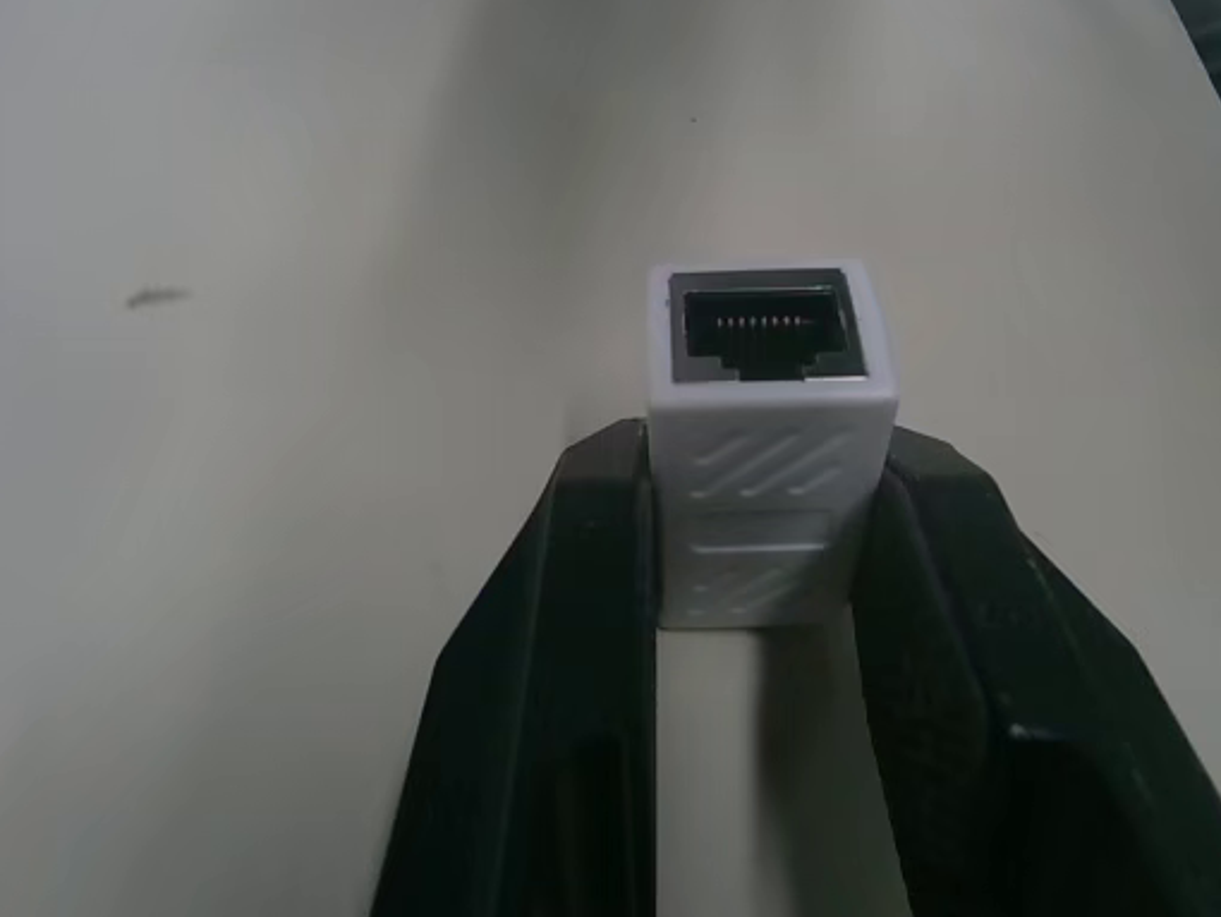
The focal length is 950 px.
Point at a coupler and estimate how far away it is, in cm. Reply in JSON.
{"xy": [767, 427], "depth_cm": 7.7}
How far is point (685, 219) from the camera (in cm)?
14.4
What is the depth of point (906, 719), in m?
0.073
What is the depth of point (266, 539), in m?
0.106
